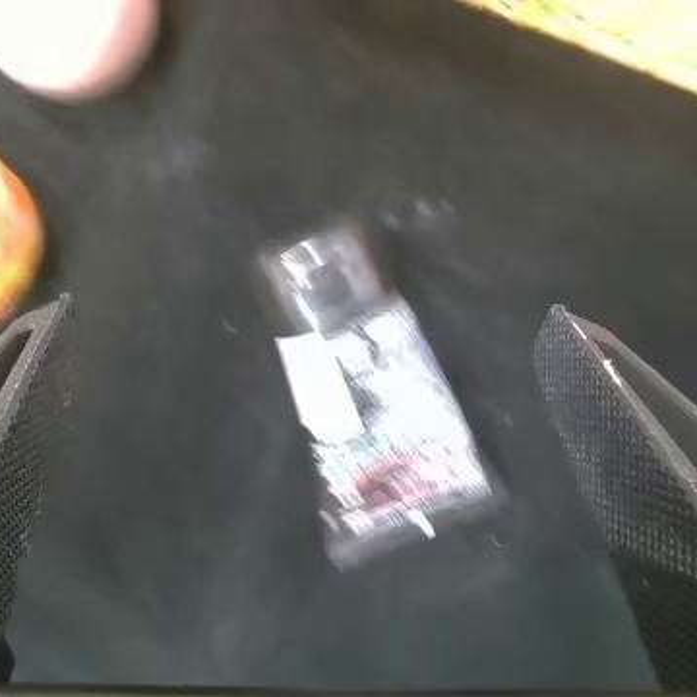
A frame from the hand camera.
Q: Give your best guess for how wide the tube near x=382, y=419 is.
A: 54 mm.
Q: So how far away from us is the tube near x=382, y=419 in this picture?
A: 226 mm.
